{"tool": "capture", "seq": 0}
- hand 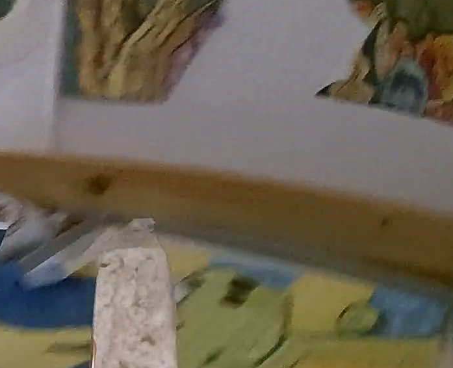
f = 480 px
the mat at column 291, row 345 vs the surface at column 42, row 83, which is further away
the surface at column 42, row 83
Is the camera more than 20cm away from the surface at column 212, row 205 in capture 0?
yes
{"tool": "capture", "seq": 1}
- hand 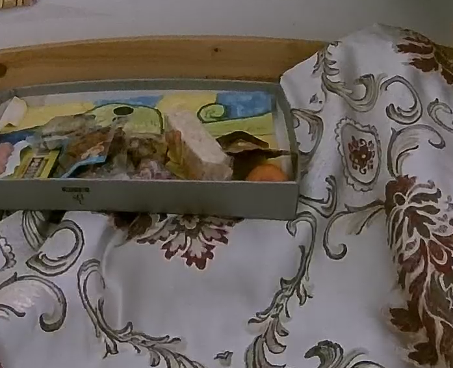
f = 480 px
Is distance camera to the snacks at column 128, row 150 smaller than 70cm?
yes
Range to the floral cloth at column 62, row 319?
32.3cm
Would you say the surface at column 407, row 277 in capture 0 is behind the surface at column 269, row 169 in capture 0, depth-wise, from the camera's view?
no
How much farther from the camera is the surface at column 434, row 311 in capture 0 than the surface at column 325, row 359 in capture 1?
8.1cm
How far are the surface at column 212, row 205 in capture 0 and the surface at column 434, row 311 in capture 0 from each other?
22.7cm
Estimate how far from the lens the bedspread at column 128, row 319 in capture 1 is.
35.1cm
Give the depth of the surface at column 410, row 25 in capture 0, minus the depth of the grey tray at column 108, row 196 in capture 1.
8.3cm
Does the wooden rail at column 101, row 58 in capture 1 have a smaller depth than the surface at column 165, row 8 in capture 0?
no
